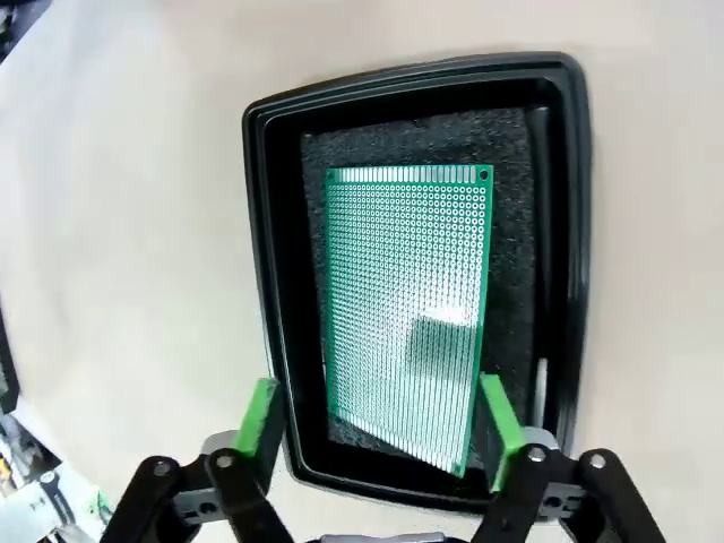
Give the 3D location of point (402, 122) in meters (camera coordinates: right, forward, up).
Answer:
(0.016, 0.159, 0.065)

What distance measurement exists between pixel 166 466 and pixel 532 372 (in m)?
0.14

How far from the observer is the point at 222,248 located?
223mm

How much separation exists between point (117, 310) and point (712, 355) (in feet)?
1.25

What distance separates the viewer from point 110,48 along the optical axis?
0.24 meters

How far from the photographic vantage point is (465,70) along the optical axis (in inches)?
4.96

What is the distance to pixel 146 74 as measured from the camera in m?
0.23

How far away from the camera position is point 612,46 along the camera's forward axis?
0.12 meters

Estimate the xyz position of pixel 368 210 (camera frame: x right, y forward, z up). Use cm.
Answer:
(0.2, 17.1, 2.9)

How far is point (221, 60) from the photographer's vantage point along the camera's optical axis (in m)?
0.20

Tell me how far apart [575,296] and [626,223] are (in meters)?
0.04

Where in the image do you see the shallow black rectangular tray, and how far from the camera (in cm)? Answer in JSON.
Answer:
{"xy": [273, 284], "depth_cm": 17.9}

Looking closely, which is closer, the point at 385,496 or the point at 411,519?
the point at 385,496

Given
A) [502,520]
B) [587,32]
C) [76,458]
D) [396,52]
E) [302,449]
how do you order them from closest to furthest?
[502,520] < [587,32] < [396,52] < [302,449] < [76,458]

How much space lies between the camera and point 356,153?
0.558 feet

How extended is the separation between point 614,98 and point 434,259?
101 millimetres

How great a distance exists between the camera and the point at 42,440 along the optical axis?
47.6 centimetres

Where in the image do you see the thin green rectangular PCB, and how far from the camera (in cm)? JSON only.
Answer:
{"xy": [407, 311], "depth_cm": 16.2}

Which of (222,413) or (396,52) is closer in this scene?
(396,52)
